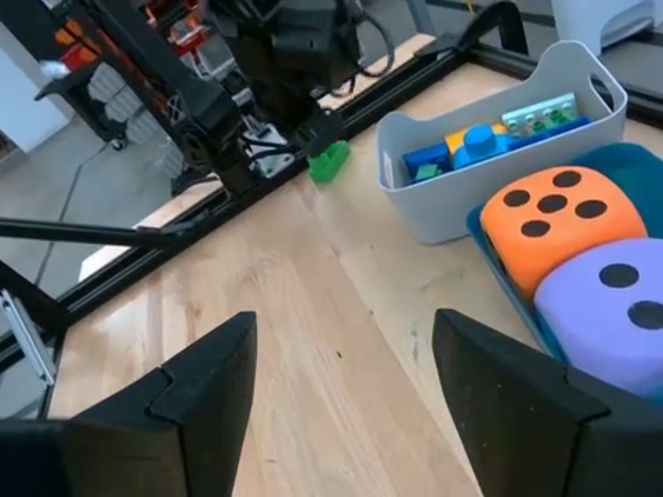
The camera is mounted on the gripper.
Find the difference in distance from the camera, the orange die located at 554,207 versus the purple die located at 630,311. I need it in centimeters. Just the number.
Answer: 6
